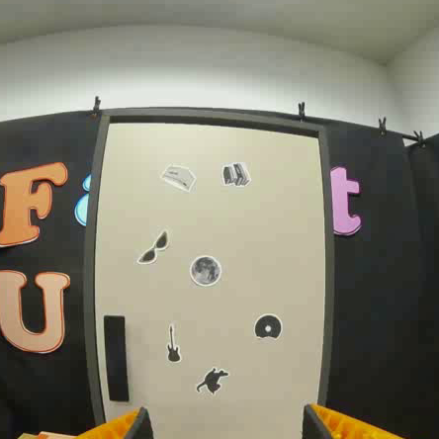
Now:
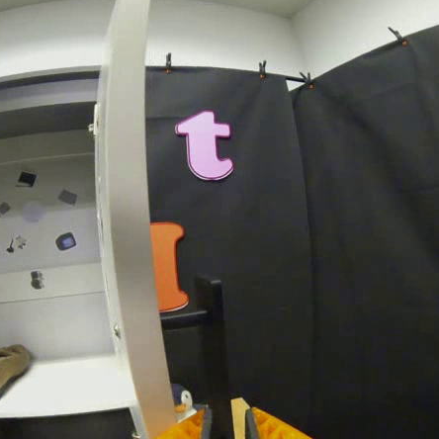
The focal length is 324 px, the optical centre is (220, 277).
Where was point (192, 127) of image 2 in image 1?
[327, 182]
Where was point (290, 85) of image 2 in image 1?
[405, 143]
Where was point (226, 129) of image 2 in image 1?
[357, 186]
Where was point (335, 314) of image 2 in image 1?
[438, 364]
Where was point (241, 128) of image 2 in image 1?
[367, 185]
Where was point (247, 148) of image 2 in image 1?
[372, 206]
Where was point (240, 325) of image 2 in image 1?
[359, 371]
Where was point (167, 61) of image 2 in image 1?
[300, 111]
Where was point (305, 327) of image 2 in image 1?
[410, 374]
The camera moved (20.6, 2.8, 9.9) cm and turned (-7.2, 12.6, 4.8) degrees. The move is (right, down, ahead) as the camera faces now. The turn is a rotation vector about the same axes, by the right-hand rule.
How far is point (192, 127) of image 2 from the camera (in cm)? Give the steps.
Same point in image 1: (327, 182)
Lens distortion: too large to triangulate
Depth by eye ≈ 96.3 cm
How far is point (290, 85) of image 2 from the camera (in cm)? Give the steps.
Same point in image 1: (405, 143)
Lens distortion: too large to triangulate
Depth by eye ≈ 108.5 cm
